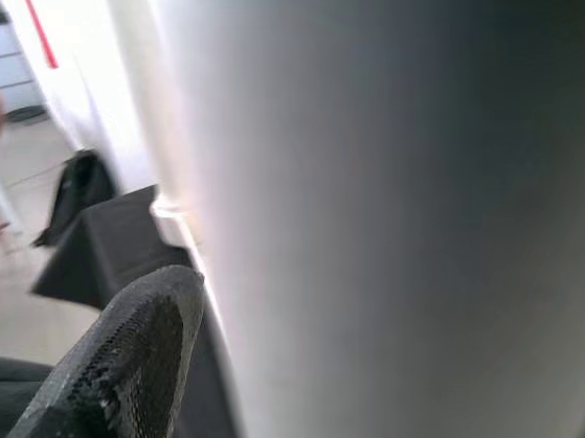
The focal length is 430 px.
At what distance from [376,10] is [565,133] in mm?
37

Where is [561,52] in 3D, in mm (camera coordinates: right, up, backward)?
(37, 23, -59)

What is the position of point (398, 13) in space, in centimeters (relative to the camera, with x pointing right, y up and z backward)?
(1.6, 3.2, -6.7)

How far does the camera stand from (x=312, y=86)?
0.079 m

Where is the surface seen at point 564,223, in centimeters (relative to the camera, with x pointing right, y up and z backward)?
(5.4, -0.1, -8.6)

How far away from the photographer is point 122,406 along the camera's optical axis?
0.206ft

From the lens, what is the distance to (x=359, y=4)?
70mm

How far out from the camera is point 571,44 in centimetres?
5.9

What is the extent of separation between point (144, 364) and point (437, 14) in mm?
71

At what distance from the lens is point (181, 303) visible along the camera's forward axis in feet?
0.284

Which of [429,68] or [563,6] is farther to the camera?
[429,68]

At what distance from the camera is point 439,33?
66mm

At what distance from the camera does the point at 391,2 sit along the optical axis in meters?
0.066

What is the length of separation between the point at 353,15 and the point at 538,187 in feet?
0.148

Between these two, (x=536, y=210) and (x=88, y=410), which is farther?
(x=536, y=210)

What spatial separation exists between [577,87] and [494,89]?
14 mm

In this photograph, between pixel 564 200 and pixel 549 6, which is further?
pixel 564 200

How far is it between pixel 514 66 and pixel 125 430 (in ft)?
0.272

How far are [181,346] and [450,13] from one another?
0.074m

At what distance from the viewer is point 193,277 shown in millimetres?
95

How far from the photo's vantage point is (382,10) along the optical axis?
69 mm
